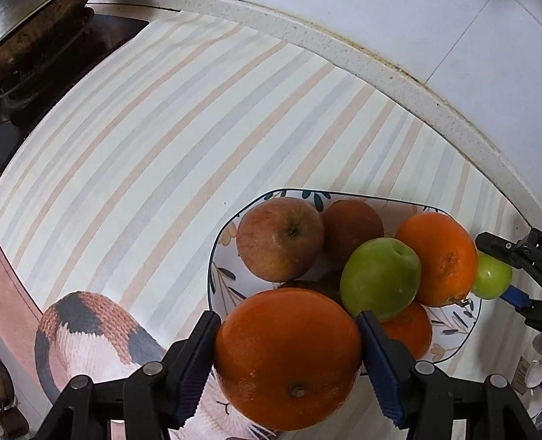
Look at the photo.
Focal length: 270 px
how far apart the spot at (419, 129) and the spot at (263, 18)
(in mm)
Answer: 278 mm
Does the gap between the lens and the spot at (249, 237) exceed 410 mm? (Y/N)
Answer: N
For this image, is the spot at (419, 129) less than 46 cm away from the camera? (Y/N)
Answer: Y
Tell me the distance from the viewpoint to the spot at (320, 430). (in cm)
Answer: 19.0 cm
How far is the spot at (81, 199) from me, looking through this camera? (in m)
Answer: 0.240 m
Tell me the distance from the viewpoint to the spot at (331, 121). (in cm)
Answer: 29.6 cm
